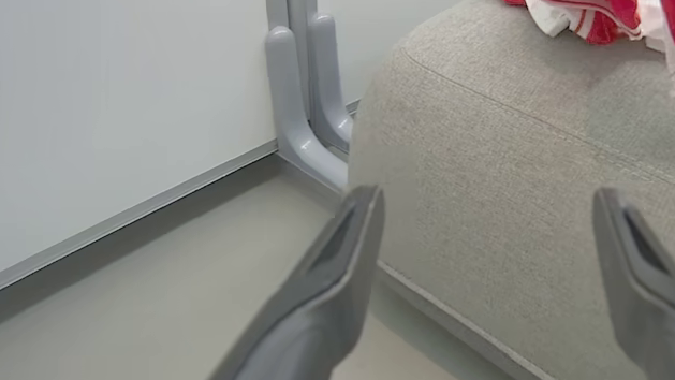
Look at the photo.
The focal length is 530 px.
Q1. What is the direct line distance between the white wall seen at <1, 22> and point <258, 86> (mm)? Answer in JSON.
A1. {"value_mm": 289}

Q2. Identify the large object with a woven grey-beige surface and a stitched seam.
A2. It looks like an upholstered seat, such as an ottoman or part of a sofa.

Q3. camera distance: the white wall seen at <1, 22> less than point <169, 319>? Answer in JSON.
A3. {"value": true}

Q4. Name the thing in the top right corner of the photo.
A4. It is a piece of crumpled red and white fabric.

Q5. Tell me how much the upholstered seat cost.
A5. Can't tell from the photo.

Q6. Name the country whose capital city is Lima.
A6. Lima is the capital of Peru.

